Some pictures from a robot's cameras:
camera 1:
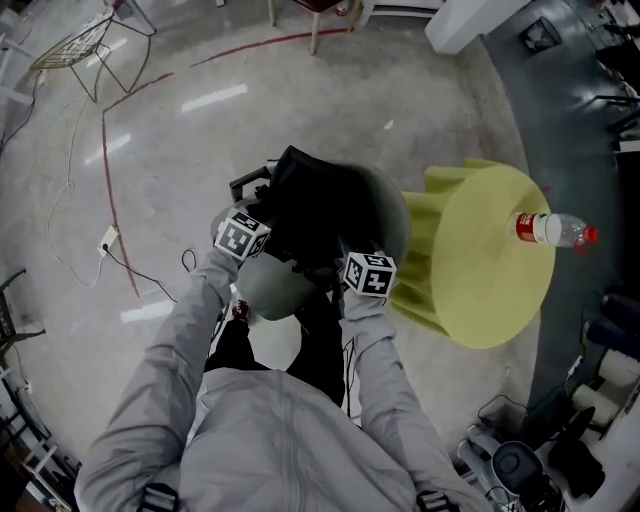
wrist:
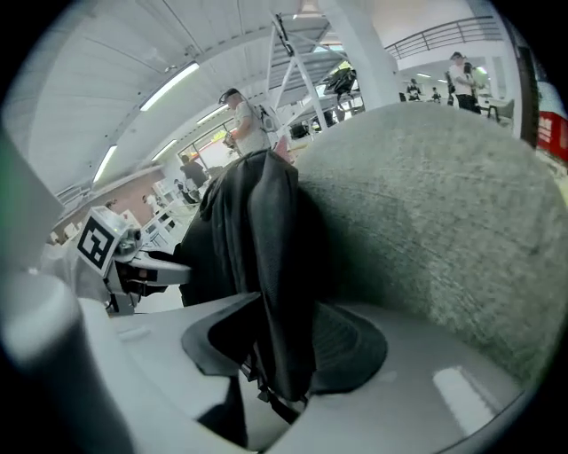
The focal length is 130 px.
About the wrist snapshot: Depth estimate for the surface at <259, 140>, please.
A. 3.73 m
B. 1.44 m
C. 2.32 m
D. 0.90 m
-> B
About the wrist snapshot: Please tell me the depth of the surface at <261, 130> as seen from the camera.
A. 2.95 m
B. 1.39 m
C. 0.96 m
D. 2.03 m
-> B
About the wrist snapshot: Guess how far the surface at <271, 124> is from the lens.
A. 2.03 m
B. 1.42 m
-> B
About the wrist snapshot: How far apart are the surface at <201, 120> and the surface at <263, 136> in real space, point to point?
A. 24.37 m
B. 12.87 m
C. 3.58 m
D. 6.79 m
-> C
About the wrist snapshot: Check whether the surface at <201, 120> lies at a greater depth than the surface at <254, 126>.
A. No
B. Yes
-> B
